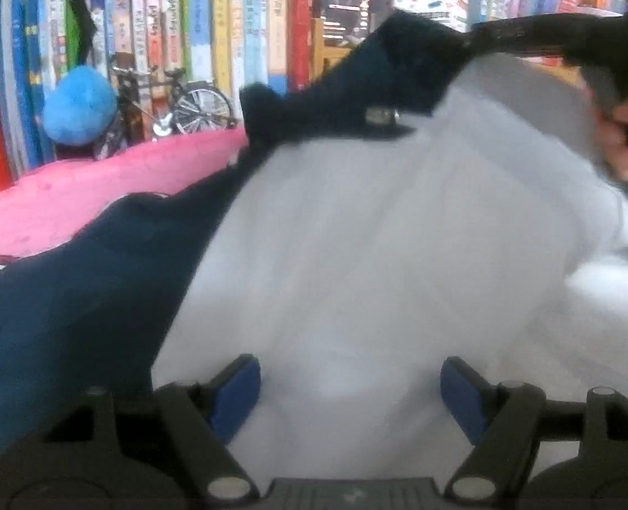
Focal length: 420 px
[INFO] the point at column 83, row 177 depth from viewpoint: 342 mm.
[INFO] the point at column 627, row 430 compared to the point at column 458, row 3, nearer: The point at column 627, row 430.
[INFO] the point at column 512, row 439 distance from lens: 68 mm.
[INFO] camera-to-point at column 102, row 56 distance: 364 mm.
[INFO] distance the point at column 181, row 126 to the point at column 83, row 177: 116 mm.
